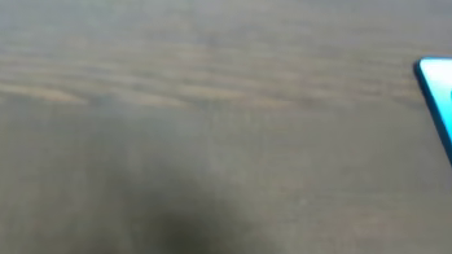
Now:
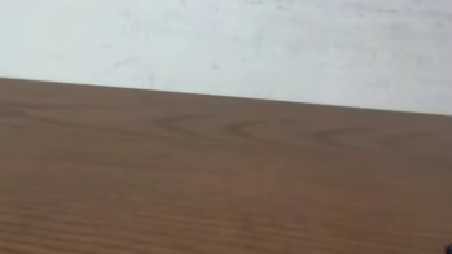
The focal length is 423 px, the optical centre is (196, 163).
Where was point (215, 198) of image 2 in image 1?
[178, 19]
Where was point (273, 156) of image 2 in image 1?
out of view
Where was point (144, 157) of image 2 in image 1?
out of view
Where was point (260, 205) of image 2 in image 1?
[227, 24]
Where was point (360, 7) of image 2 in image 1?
out of view
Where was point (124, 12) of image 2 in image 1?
out of view
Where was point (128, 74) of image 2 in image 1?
out of view
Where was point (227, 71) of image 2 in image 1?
out of view
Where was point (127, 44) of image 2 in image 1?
out of view
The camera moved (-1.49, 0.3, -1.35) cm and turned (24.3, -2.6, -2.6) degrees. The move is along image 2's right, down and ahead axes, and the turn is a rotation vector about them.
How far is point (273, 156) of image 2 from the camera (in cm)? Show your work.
Same point in image 1: out of view, so can't triangulate
Depth: about 48.5 cm
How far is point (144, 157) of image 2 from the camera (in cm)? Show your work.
Same point in image 1: out of view, so can't triangulate
Depth: about 46.1 cm
